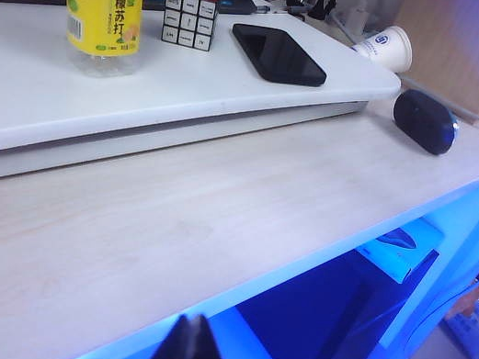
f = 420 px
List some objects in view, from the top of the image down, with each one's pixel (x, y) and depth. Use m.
1. white paper cup: [391, 48]; 0.639 m
2. black smartphone: [276, 56]; 0.502 m
3. black computer mouse: [426, 120]; 0.527 m

